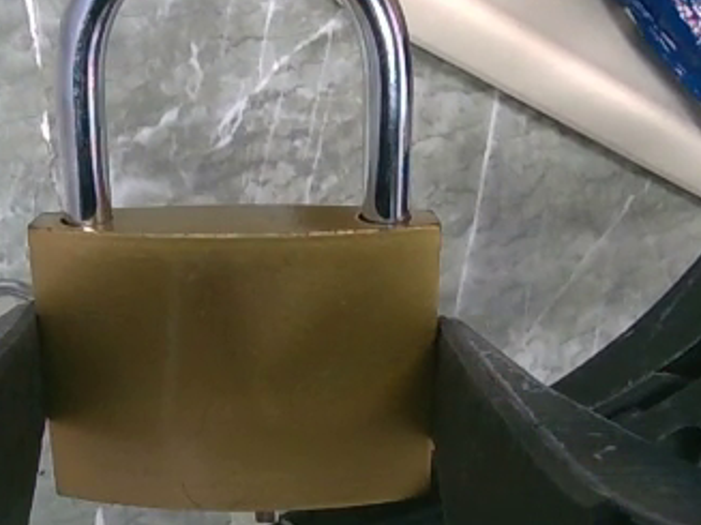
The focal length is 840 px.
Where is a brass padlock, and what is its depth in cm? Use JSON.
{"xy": [239, 352], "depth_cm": 13.4}
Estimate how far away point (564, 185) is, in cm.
36.0
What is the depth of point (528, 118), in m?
0.355
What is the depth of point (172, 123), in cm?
28.3
